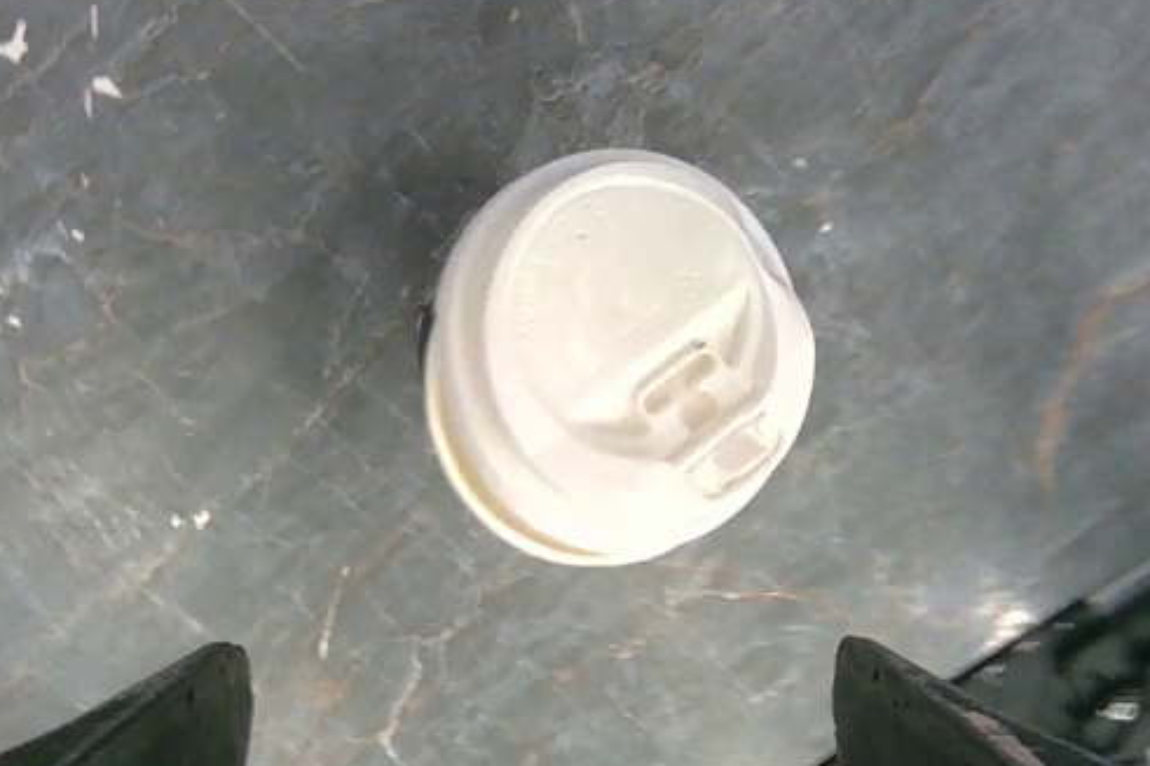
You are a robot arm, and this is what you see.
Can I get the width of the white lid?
8.8 centimetres

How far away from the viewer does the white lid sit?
21.8 centimetres

